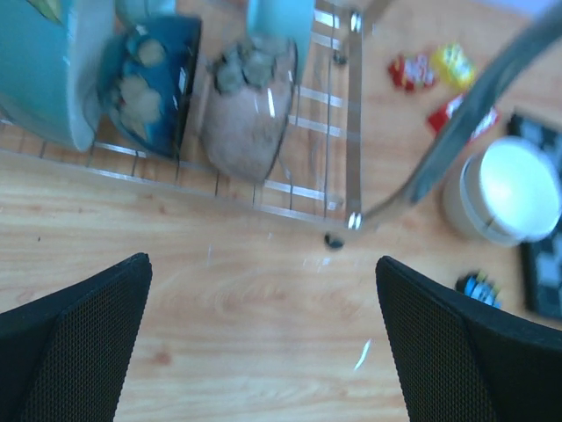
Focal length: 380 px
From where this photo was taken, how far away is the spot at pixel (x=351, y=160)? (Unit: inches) The depth is 16.7in.
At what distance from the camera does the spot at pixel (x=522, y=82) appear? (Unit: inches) The spot at pixel (x=522, y=82) sits about 26.3in away.
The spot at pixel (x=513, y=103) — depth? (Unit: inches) 25.2in or so.
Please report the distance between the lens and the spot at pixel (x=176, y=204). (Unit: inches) 15.3in.
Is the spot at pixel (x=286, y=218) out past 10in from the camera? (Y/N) Y.
